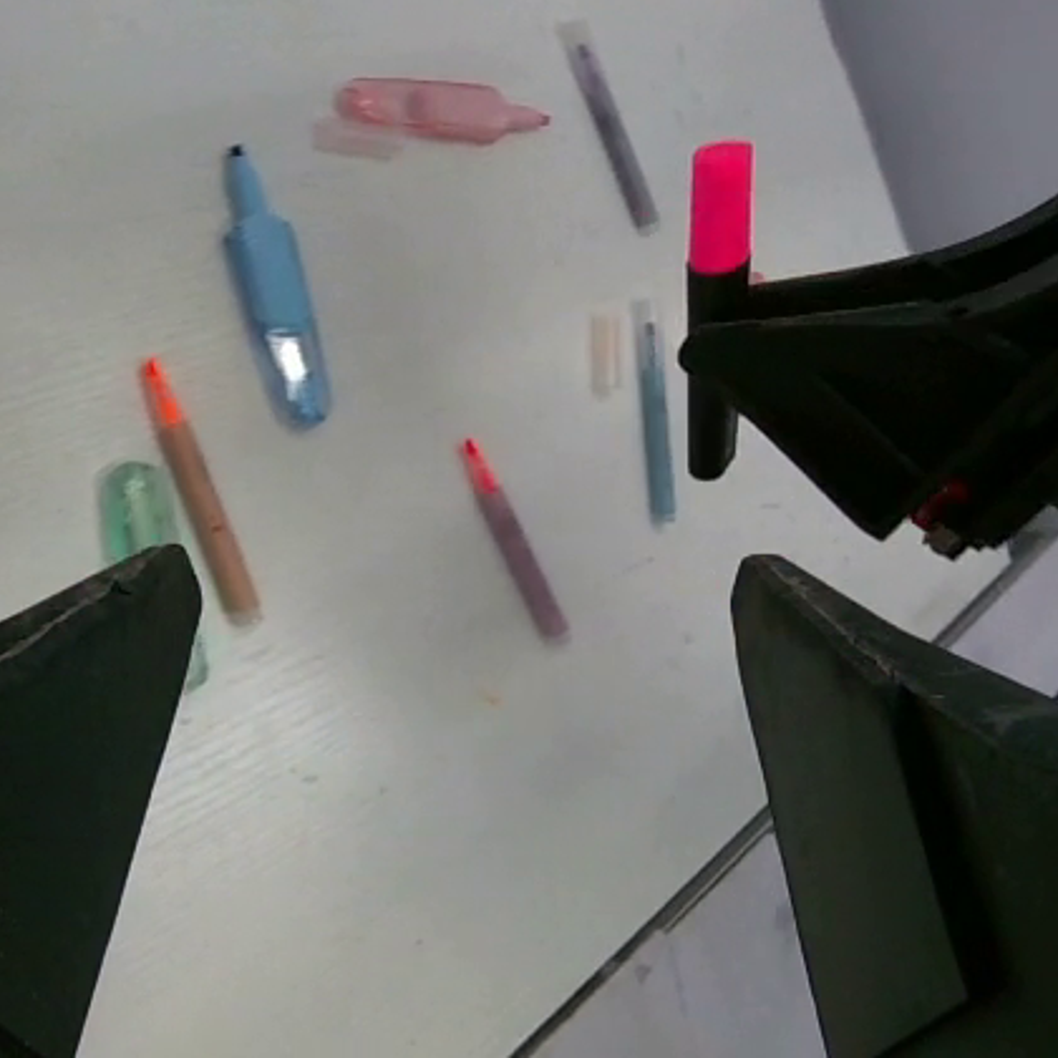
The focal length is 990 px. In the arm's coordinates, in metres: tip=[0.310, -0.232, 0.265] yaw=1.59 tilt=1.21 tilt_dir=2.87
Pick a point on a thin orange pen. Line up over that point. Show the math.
Thin orange pen: pixel (220, 547)
Going straight down, the gripper lands at: (61, 637)
Gap right in the image ≈ 0.053 m
Gap up in the image ≈ 0.036 m
Image right, in the arm's axes = (cos(yaw), sin(yaw)) = (cos(1.59), sin(1.59)) = (-0.019, 1.000)
Image up, in the arm's axes = (-sin(yaw), cos(yaw)) = (-1.000, -0.019)
Move = gap right * image right + gap up * image up = 0.053 * (-0.019, 1.000) + 0.036 * (-1.000, -0.019) = (-0.037, 0.052) m
New position = tip + move = (0.310, -0.232) + (-0.037, 0.052) = (0.273, -0.180) m
Distance to move = sqrt((-0.037)^2 + 0.052^2) = 0.064 m
Already lined up (within 0.02 m)? 0.064 >= 0.02, so no
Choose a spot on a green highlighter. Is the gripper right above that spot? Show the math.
Green highlighter: pixel (137, 497)
Going straight down, the gripper lands at: (61, 637)
Gap right in the image ≈ 0.019 m
Gap up in the image ≈ 0.051 m
Image right, in the arm's axes = (cos(yaw), sin(yaw)) = (cos(1.59), sin(1.59)) = (-0.019, 1.000)
Image up, in the arm's axes = (-sin(yaw), cos(yaw)) = (-1.000, -0.019)
Move = gap right * image right + gap up * image up = 0.019 * (-0.019, 1.000) + 0.051 * (-1.000, -0.019) = (-0.051, 0.018) m
New position = tip + move = (0.310, -0.232) + (-0.051, 0.018) = (0.259, -0.214) m
Distance to move = sqrt((-0.051)^2 + 0.018^2) = 0.054 m
Lined up (within 0.02 m)? 0.054 >= 0.02, so no
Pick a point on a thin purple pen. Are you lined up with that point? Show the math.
Thin purple pen: pixel (505, 527)
Going straight down, the gripper lands at: (61, 637)
Gap right in the image ≈ 0.187 m
Gap up in the image ≈ 0.056 m
Image right, in the arm's axes = (cos(yaw), sin(yaw)) = (cos(1.59), sin(1.59)) = (-0.019, 1.000)
Image up, in the arm's axes = (-sin(yaw), cos(yaw)) = (-1.000, -0.019)
Move = gap right * image right + gap up * image up = 0.187 * (-0.019, 1.000) + 0.056 * (-1.000, -0.019) = (-0.060, 0.186) m
New position = tip + move = (0.310, -0.232) + (-0.060, 0.186) = (0.250, -0.046) m
Distance to move = sqrt((-0.060)^2 + 0.186^2) = 0.195 m
Lined up (within 0.02 m)? 0.195 >= 0.02, so no
